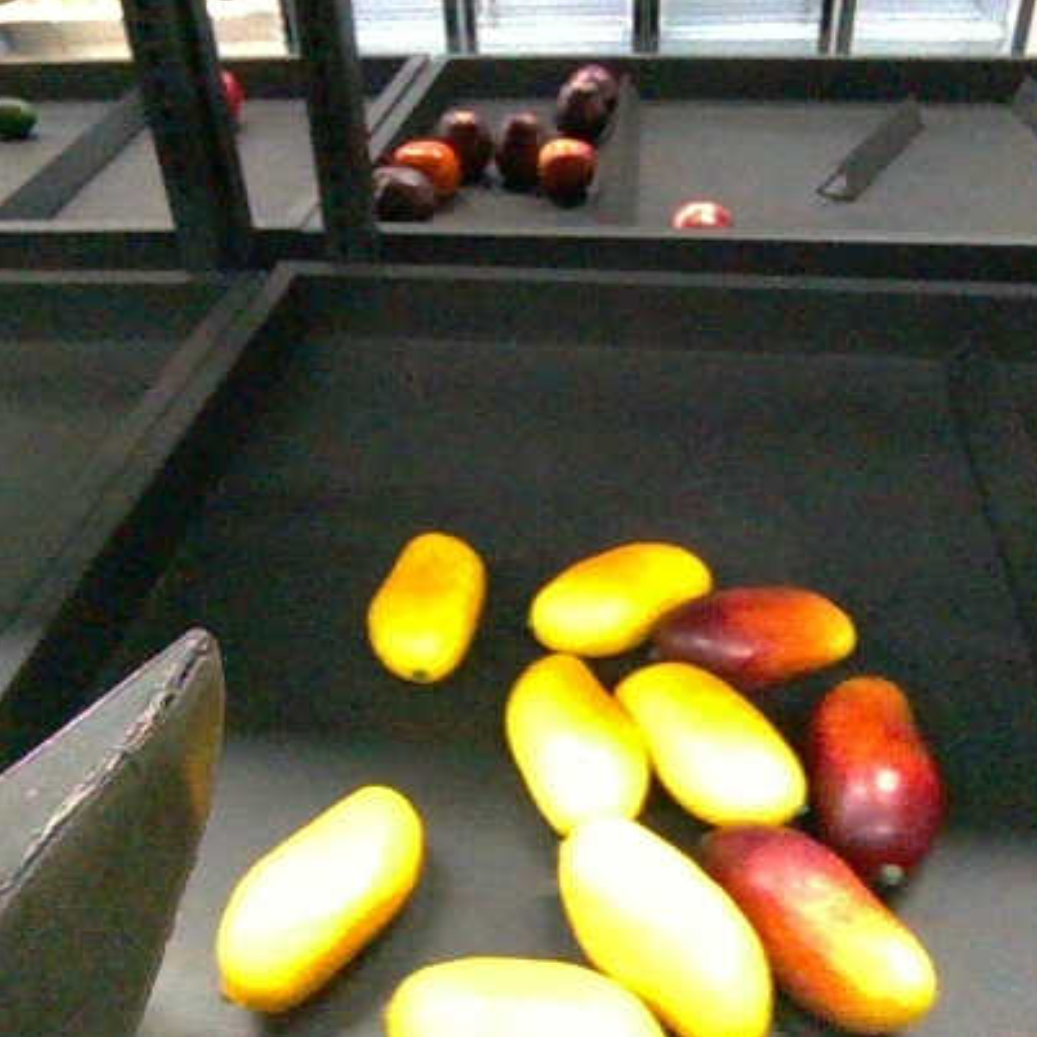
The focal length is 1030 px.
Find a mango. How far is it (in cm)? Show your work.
Pixel: (622, 744)
Edge pixels: (519, 773), (629, 718)
Apparent size = √((629 - 519)² + (773 - 718)²) = 123 px
Physical size ≈ 6.5 cm
Distance = focal length · physical size / apparent size = 1030 · 6.5 / 123 = 54.4 cm
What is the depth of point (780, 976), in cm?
43.8
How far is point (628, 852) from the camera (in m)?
0.459
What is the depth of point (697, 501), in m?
0.774
